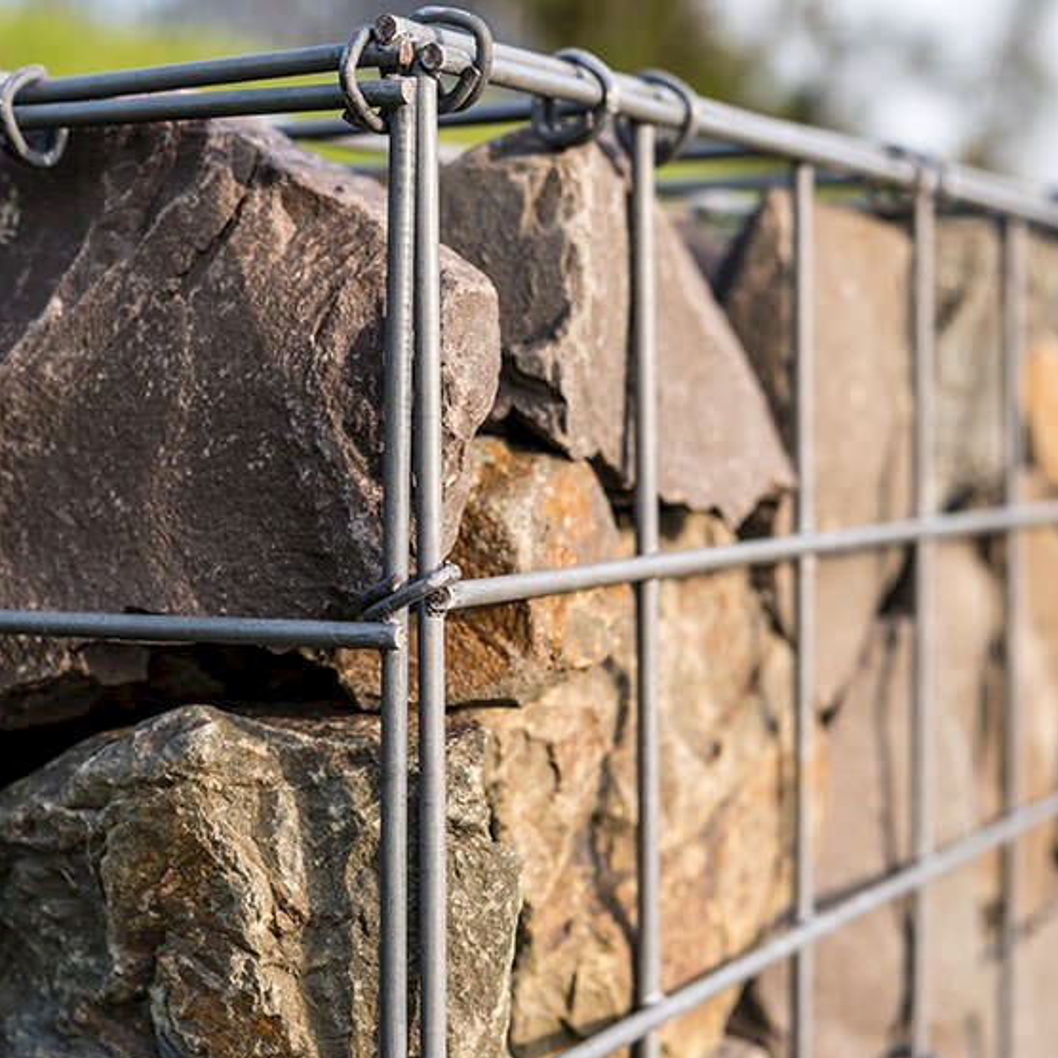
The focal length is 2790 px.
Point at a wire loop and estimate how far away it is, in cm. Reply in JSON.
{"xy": [352, 88], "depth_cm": 59.4}
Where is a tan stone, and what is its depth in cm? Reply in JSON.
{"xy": [840, 394], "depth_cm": 86.7}
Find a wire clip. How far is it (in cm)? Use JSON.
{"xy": [581, 118], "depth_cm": 70.4}
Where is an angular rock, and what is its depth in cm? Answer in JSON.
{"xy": [86, 408], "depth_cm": 67.0}
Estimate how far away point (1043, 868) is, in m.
1.061
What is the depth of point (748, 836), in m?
0.810
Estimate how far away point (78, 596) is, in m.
0.670
